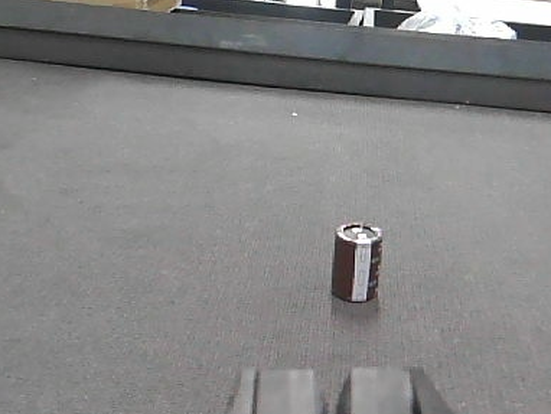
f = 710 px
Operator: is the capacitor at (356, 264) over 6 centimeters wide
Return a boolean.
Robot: false
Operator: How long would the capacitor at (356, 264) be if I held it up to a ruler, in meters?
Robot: around 0.050 meters
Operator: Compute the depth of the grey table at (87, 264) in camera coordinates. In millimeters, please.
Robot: around 469 millimeters
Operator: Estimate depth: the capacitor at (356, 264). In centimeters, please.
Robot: around 43.6 centimeters
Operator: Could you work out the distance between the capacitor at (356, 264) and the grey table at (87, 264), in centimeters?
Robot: around 17.8 centimeters
